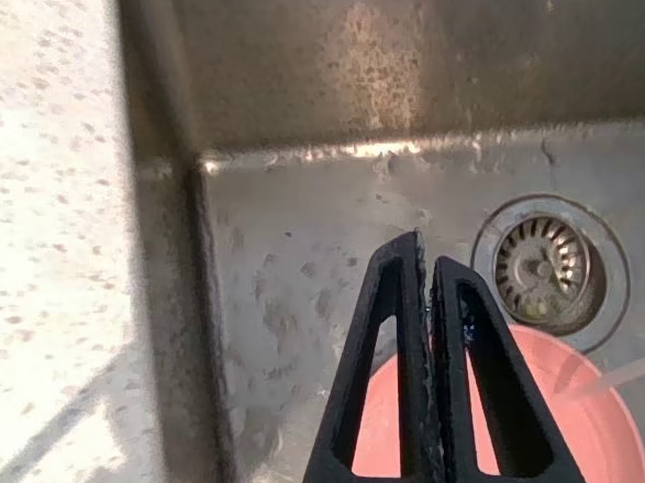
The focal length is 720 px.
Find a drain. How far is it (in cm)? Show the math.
Pixel: (547, 253)
Edges: (480, 234), (626, 298)
Span in pixels = √((626 - 480)² + (298 - 234)²) = 159 px
Real span ≈ 11.4 cm
Distance = focal length · real span / span in pixels = 720 · 11.4 / 159 = 51.6 cm
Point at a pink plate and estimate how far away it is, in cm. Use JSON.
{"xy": [596, 420], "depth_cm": 47.0}
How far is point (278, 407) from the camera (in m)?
0.461
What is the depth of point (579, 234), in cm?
51.2
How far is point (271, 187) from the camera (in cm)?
48.7
